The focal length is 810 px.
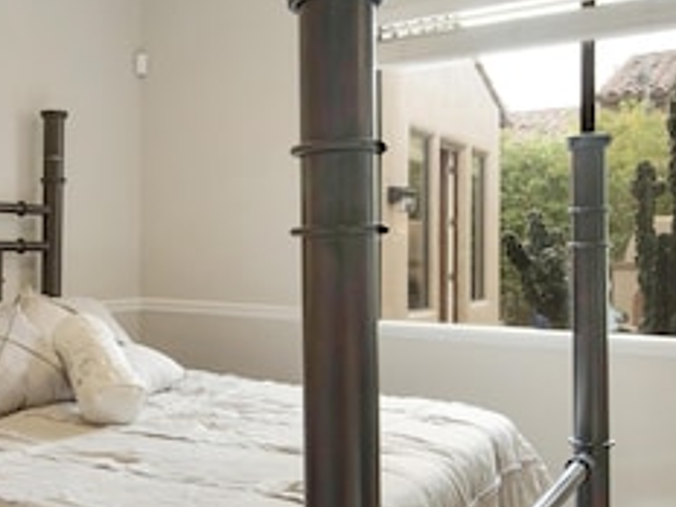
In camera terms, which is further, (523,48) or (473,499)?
(523,48)

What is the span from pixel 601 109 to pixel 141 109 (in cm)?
212

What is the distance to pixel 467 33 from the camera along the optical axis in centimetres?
345

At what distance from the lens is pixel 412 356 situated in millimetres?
3586

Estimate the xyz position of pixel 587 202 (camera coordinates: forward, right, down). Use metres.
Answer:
(2.40, 0.63, -0.14)

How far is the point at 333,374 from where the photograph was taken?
3.15 ft

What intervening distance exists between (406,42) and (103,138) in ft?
4.86

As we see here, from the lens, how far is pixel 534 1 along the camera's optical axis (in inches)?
134

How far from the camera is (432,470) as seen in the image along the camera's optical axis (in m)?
1.83

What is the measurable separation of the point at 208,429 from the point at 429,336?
1.64 metres

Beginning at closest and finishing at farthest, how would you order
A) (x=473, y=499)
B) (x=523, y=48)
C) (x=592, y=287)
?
(x=473, y=499), (x=592, y=287), (x=523, y=48)

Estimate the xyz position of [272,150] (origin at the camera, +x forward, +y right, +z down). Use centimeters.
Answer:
(381, -33, -48)

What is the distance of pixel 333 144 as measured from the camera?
945mm

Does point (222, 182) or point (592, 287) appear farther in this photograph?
point (222, 182)

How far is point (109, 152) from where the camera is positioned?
12.8ft

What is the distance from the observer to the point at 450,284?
12.6 ft

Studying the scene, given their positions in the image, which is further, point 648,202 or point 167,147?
point 167,147

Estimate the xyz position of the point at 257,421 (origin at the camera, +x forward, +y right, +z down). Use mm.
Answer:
(2200, -230, 456)

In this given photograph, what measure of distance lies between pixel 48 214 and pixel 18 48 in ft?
2.44

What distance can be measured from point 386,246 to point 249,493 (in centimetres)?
237

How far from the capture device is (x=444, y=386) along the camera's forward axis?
3530 millimetres

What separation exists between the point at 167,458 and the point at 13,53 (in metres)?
2.29

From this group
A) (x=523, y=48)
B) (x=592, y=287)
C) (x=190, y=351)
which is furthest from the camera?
(x=190, y=351)
